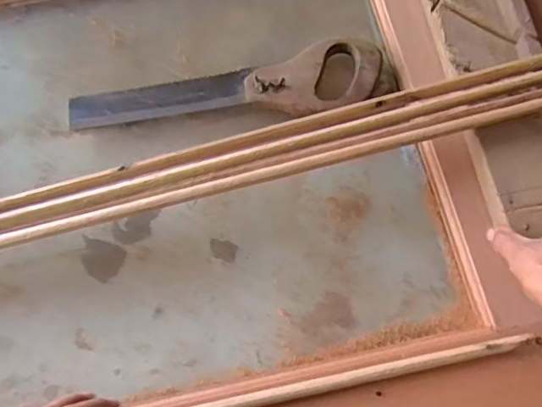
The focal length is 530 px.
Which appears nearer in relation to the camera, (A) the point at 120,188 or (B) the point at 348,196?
(A) the point at 120,188

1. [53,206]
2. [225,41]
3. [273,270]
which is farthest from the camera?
[225,41]

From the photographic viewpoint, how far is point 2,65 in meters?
0.643

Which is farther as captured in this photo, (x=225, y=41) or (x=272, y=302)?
(x=225, y=41)

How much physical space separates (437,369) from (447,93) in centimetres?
27.4

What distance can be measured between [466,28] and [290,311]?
1.200ft

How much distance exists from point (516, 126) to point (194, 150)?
32.9cm

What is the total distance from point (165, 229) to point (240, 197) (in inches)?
3.49

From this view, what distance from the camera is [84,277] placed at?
56.4 cm

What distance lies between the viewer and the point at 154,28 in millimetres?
644

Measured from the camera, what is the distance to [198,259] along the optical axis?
22.39 inches

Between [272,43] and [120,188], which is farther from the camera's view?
[272,43]

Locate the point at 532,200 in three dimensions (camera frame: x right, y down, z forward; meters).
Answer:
(0.257, -0.003, 0.524)

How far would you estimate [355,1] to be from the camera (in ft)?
2.230

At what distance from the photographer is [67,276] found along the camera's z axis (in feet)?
1.850

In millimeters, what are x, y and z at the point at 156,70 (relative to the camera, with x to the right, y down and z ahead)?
(-135, -156, 624)

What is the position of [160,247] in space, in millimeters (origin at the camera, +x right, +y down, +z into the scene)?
(-120, 47, 577)

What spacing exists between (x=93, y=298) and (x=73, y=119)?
20.2cm

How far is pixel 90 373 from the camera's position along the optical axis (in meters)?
0.533

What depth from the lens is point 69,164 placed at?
0.614 meters

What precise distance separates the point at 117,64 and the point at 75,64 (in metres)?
0.051

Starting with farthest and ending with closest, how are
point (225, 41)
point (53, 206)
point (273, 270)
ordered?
point (225, 41)
point (273, 270)
point (53, 206)

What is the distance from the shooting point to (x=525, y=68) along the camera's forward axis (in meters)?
0.544
